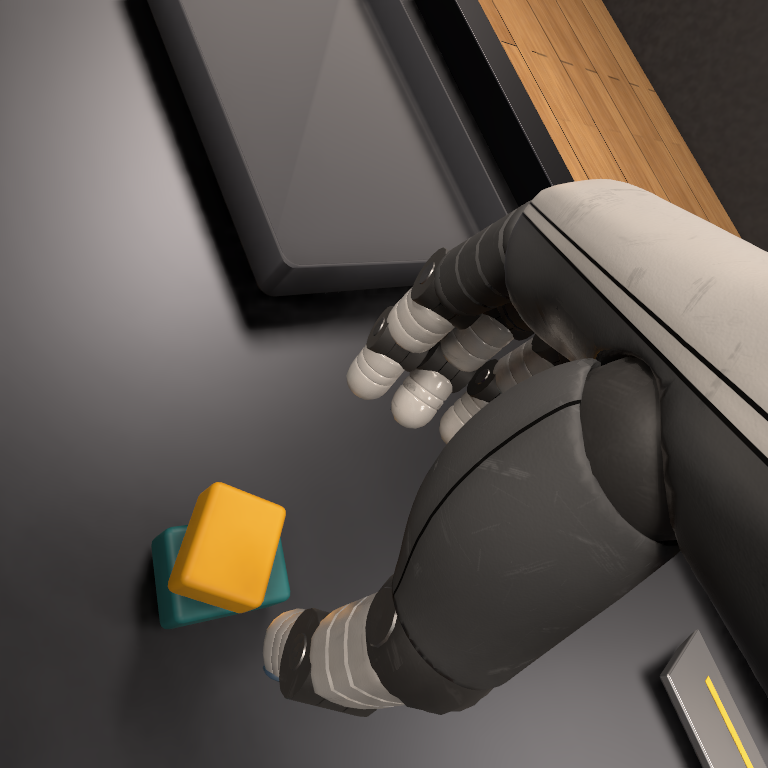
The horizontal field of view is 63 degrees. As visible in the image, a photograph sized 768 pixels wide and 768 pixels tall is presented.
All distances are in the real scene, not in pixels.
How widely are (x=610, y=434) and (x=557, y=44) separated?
3.99 metres

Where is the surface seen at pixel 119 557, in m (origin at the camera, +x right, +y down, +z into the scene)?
(-0.129, 0.085, 0.305)

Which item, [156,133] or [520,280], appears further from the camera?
[156,133]

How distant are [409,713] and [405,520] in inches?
4.44

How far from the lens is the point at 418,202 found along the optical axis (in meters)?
0.56

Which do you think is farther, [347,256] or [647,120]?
[647,120]

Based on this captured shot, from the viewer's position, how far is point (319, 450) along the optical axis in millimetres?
396

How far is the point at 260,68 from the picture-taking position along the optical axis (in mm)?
514

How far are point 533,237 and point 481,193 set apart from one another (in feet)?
1.51

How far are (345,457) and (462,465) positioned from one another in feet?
0.97

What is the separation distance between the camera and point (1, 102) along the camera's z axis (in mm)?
370

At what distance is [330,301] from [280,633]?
11.69 inches

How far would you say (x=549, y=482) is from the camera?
10.1 cm

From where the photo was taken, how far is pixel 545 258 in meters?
0.14

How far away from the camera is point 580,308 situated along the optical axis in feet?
0.40

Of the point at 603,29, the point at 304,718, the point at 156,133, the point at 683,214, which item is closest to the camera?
the point at 683,214

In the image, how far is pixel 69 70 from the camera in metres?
0.41

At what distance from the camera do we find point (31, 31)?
15.88 inches

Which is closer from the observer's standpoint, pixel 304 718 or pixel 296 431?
pixel 304 718

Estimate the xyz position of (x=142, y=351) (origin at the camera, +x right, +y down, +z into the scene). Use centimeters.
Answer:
(-13.8, -1.9, 35.6)

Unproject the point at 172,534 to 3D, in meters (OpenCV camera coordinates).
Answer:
(-0.100, 0.071, 0.296)

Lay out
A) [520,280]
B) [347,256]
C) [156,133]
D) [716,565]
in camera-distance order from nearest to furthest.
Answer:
[716,565], [520,280], [156,133], [347,256]

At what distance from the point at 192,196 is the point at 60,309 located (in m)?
0.13
